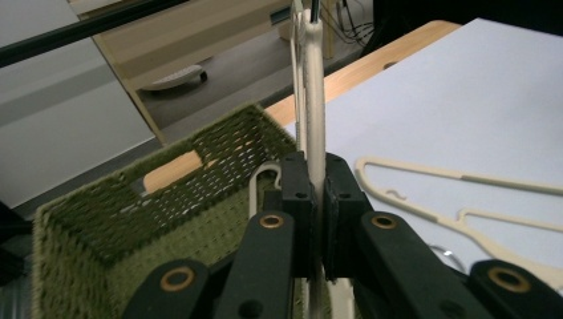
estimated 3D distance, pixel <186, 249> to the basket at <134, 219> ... 0.073 metres.
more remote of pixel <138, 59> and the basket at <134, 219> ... Pixel <138, 59>.
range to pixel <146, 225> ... 0.367 metres.
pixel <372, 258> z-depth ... 0.063 metres.
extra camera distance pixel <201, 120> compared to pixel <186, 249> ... 1.244 metres.
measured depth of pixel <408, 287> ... 0.050 metres.
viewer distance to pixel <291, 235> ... 0.066 metres.
